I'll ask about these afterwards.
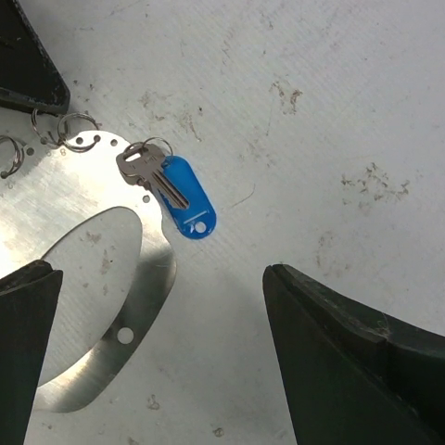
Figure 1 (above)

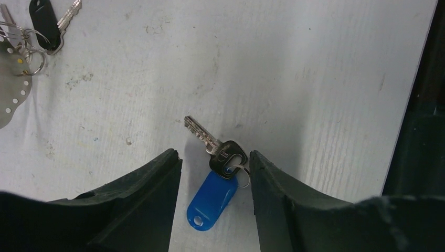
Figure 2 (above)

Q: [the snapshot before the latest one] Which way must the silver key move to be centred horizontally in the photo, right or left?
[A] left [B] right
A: B
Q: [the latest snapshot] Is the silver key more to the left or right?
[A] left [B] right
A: A
